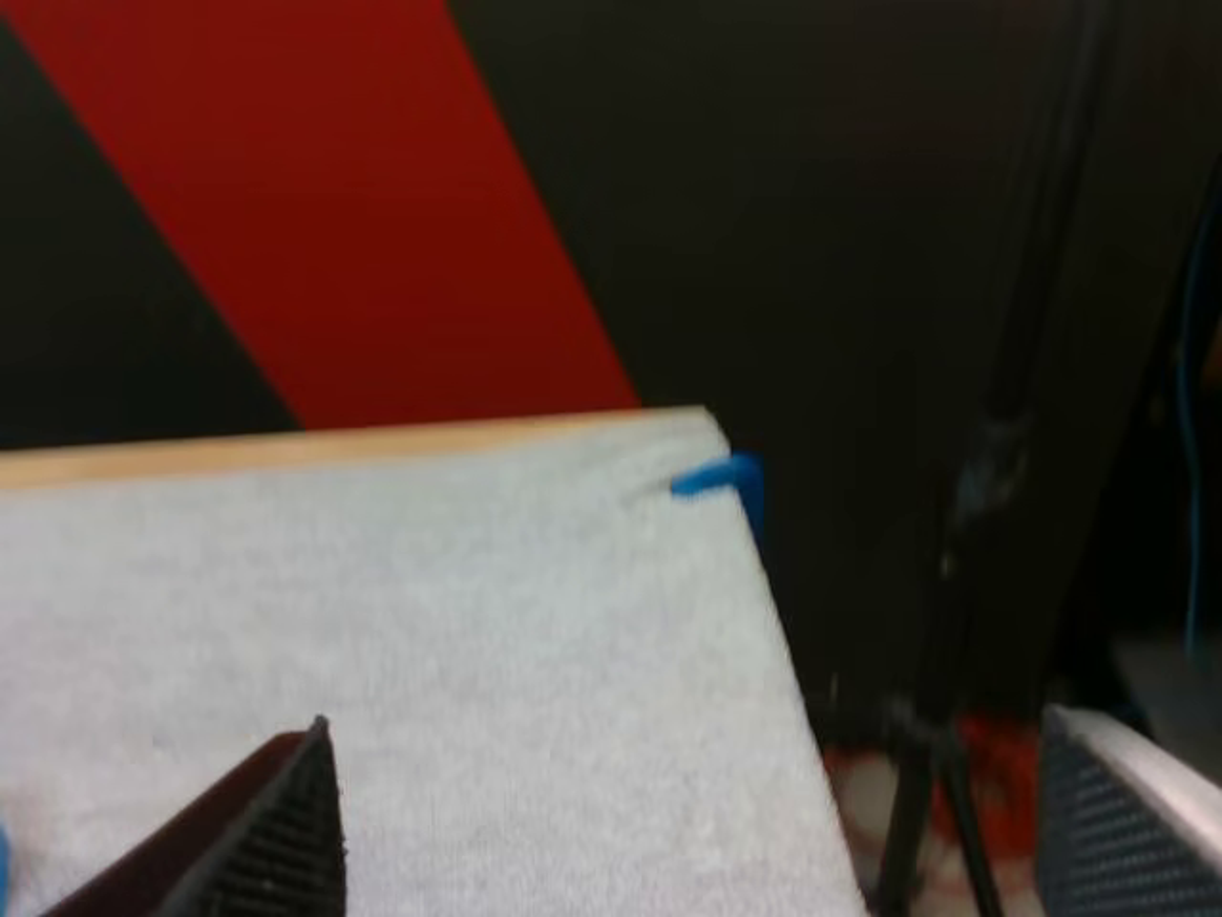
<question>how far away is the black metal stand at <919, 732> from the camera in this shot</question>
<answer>106.7 cm</answer>
